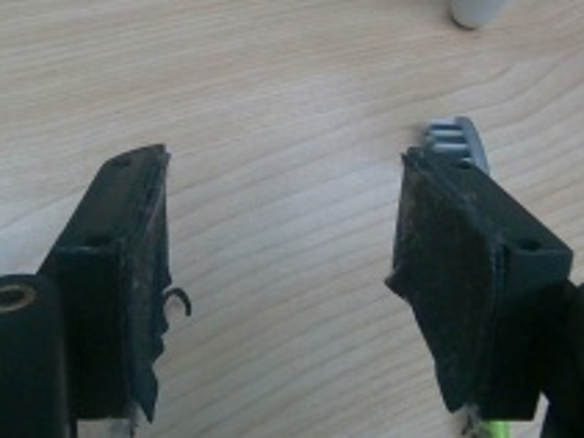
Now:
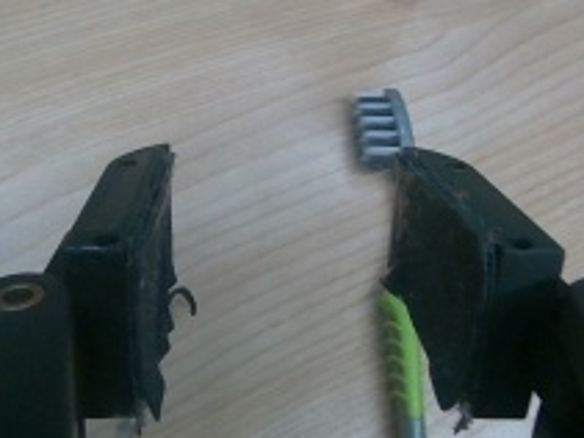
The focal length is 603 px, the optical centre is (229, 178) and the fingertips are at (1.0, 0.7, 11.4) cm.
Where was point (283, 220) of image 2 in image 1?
[356, 243]
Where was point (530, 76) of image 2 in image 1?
out of view
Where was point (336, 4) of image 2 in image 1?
[403, 34]
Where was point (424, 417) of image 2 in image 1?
out of view
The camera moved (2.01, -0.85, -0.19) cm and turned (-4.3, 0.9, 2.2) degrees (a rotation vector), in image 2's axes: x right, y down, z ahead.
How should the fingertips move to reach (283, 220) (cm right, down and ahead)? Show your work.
Same point in image 1: (356, 243)
Lens distortion: small
Corrected for the turn = (356, 243) rotated by (4.3, -0.9, -2.2) degrees = (347, 193)
Shift in x = 347 − 283 = 64 px
Pixels from centre = 347 − 229 = 118 px
Depth = (focal length × move right − pixels from centre × move ahead) / shift = (603 × 2.01 − 118 × (-0.19)) / 64 = (1212.03 − (-22.42)) / 64 = 1234.45 / 64 = 19.3 cm
Right of the camera = (x − centre x) × depth / focal length = (283 − 229) × 19.3 / 603 = 1.7 cm
Down from the camera = (y − centre y) × depth / focal length = (220 − 178) × 19.3 / 603 = 1.3 cm
From the fingertips = (right, down, depth) − fingertips = (1.7, 1.3, 19.3) − (1.0, 0.7, 11.4) = (0.7, 0.6, 7.9) cm
Is that point where the fingertips would close? no
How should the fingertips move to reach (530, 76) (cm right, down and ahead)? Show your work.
Same point in image 1: out of view, so can't triangulate
Estimated depth ≈ 22.6 cm
Right of the camera = (x − centre x) × depth / focal length = (530 − 229) × 22.6 / 603 = 11.3 cm
Down from the camera = (y − centre y) × depth / focal length = (76 − 178) × 22.6 / 603 = -3.8 cm
From the fingertips = (right, down, depth) − fingertips = (11.3, -3.8, 22.6) − (1.0, 0.7, 11.4) = (10.3, -4.5, 11.2) cm
Is that point where the fingertips would close? no
